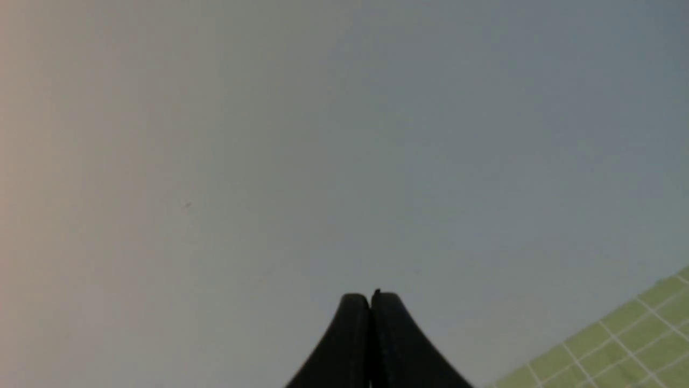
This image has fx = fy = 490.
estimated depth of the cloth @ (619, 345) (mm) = 543
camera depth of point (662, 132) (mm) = 522
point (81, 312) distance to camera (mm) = 601
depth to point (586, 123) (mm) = 525
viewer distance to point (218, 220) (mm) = 571
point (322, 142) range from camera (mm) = 546
